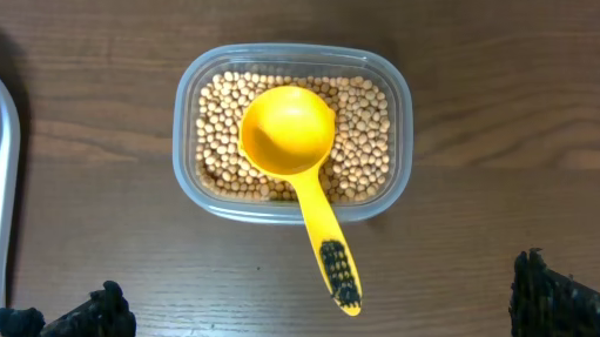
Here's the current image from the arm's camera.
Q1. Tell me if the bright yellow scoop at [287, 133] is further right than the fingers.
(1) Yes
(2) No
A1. (2) No

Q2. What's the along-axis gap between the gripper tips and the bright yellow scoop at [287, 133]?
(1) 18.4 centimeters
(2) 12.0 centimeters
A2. (1) 18.4 centimeters

